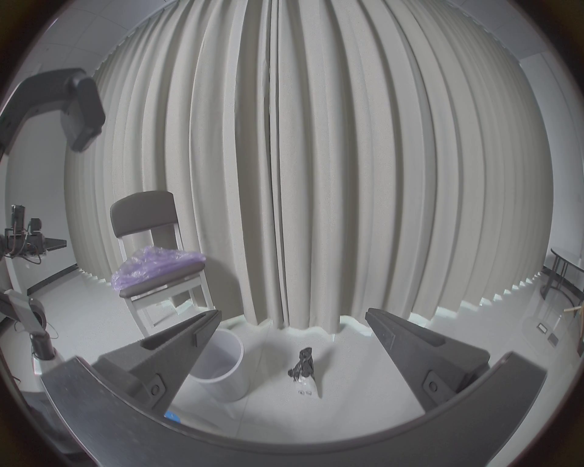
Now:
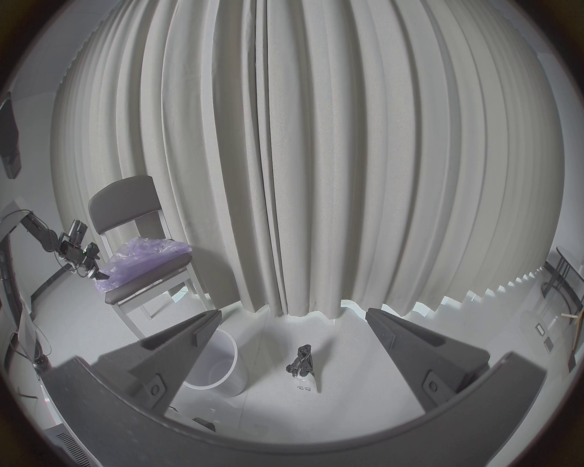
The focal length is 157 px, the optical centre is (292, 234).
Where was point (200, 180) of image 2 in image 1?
[217, 199]
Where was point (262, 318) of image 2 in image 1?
[264, 331]
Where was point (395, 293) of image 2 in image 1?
[390, 304]
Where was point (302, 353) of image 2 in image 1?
[303, 355]
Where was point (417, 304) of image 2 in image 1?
[412, 314]
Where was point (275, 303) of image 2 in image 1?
[277, 315]
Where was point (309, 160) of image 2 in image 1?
[310, 186]
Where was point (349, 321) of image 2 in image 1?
[348, 336]
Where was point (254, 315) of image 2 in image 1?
[256, 328]
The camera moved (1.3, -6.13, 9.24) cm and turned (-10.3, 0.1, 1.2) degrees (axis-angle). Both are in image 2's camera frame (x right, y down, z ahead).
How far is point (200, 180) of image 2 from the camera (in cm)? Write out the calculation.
Match in image 1: (217, 199)
Lens distortion: too large to triangulate
Depth by eye ≈ 56.4 cm
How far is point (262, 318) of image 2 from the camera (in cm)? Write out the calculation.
Match in image 1: (264, 331)
Lens distortion: too large to triangulate
Depth by eye ≈ 78.1 cm
